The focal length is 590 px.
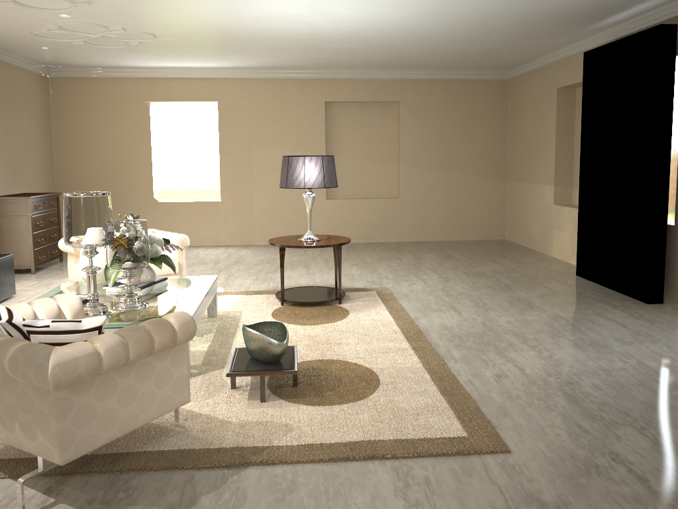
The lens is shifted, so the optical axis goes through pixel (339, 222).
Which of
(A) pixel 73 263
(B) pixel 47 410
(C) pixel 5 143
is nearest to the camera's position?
(B) pixel 47 410

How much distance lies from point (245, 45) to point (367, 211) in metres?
2.95

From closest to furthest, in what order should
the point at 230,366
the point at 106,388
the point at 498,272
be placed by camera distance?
the point at 106,388 → the point at 230,366 → the point at 498,272

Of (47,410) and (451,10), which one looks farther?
(451,10)

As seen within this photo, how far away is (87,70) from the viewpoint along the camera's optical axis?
7662mm

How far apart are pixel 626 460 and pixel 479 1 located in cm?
350

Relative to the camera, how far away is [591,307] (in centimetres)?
455

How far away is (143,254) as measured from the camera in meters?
3.34

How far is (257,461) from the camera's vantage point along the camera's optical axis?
224 cm

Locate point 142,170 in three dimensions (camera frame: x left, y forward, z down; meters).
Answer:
(2.65, 7.88, -0.70)

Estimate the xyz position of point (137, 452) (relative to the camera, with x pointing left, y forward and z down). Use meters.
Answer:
(0.80, 2.32, 0.91)

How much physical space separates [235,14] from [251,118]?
3.06 m

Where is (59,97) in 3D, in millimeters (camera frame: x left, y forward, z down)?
(3663, 7696, -1643)

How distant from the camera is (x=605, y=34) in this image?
18.3 ft

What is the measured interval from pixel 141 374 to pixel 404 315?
7.97 feet

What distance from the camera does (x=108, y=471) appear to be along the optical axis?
219cm

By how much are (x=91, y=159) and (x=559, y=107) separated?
5.95 metres

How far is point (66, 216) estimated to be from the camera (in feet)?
9.98

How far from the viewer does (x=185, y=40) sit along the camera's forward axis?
5.97 metres

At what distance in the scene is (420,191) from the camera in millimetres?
8215

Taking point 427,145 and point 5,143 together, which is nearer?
point 5,143

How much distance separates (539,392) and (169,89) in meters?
6.42
